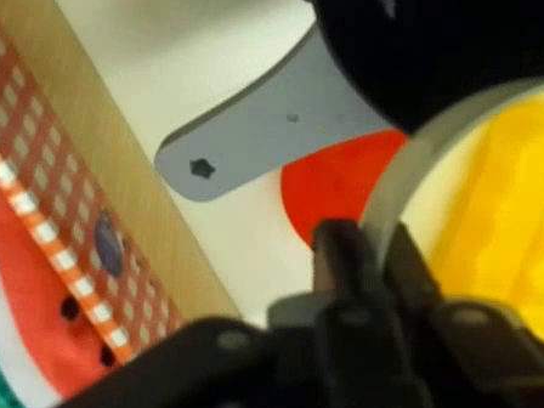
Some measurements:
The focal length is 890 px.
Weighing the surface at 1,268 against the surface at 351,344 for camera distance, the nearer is the surface at 351,344.
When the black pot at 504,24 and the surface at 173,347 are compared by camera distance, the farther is the black pot at 504,24.
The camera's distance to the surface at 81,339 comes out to 283 mm.
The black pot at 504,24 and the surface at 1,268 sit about 165 mm from each other.
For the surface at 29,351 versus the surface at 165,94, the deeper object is the surface at 165,94.
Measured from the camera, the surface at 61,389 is 281 mm away.
